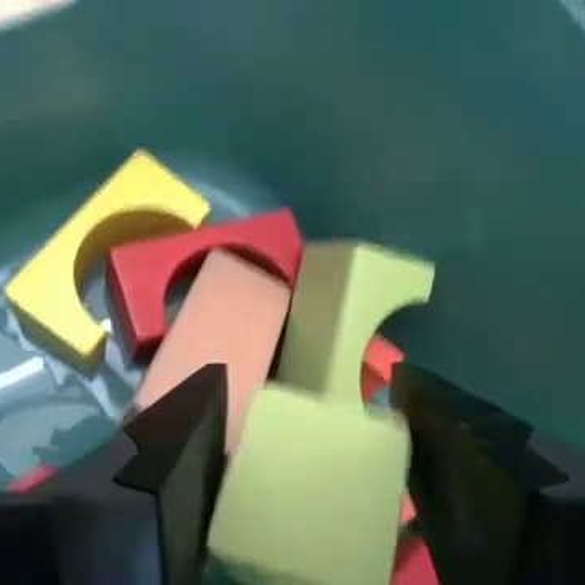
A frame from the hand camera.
Operator: With the gripper camera fixed, should the yellow arch at (98, 244) be shifted right or left to centre it horizontally?
Robot: right
Operator: Is the yellow arch at (98, 244) down or up from the yellow-green arch block at (329, 374), going by the image?
Robot: up
Operator: Would the red arch at (143, 273) need to move right or left in this photo to end up aligned with the gripper?
Robot: right
